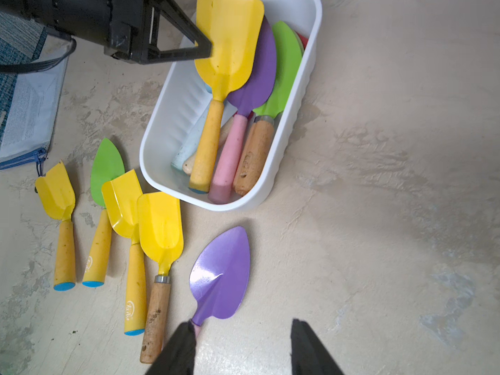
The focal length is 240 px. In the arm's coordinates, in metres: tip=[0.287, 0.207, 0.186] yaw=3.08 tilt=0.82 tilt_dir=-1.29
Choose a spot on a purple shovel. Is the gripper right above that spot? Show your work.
Purple shovel: pixel (220, 272)
Going straight down, the gripper lands at: (296, 303)
Offset right in the image ~ -0.087 m
Offset up in the image ~ 0.030 m
Image right, in the arm's axes = (cos(yaw), sin(yaw)) = (cos(3.08), sin(3.08)) = (-0.998, 0.062)
Image up, in the arm's axes = (-sin(yaw), cos(yaw)) = (-0.062, -0.998)
Move = offset right * image right + offset up * image up = -0.087 * (-0.998, 0.062) + 0.030 * (-0.062, -0.998) = (0.085, -0.035) m
Target = tip + move = (0.287, 0.207) + (0.085, -0.035) = (0.372, 0.172) m
Length of the move = sqrt(0.085**2 + (-0.035)**2) = 0.092 m
Lined up (within 0.02 m)? 0.092 >= 0.02, so no
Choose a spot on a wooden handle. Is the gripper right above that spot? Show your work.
Wooden handle: pixel (157, 316)
Going straight down, the gripper lands at: (296, 303)
Offset right in the image ~ -0.159 m
Offset up in the image ~ -0.017 m
Image right, in the arm's axes = (cos(yaw), sin(yaw)) = (cos(3.08), sin(3.08)) = (-0.998, 0.062)
Image up, in the arm's axes = (-sin(yaw), cos(yaw)) = (-0.062, -0.998)
Move = offset right * image right + offset up * image up = -0.159 * (-0.998, 0.062) + (-0.017) * (-0.062, -0.998) = (0.160, 0.007) m
Target = tip + move = (0.287, 0.207) + (0.160, 0.007) = (0.447, 0.214) m
Length of the move = sqrt(0.160**2 + 0.007**2) = 0.160 m
Lined up (within 0.02 m)? 0.160 >= 0.02, so no
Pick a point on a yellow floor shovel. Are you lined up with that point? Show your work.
Yellow floor shovel: pixel (54, 187)
Going straight down, the gripper lands at: (296, 303)
Offset right in the image ~ -0.394 m
Offset up in the image ~ 0.159 m
Image right, in the arm's axes = (cos(yaw), sin(yaw)) = (cos(3.08), sin(3.08)) = (-0.998, 0.062)
Image up, in the arm's axes = (-sin(yaw), cos(yaw)) = (-0.062, -0.998)
Move = offset right * image right + offset up * image up = -0.394 * (-0.998, 0.062) + 0.159 * (-0.062, -0.998) = (0.383, -0.183) m
Target = tip + move = (0.287, 0.207) + (0.383, -0.183) = (0.670, 0.024) m
Length of the move = sqrt(0.383**2 + (-0.183)**2) = 0.424 m
Lined up (within 0.02 m)? 0.424 >= 0.02, so no
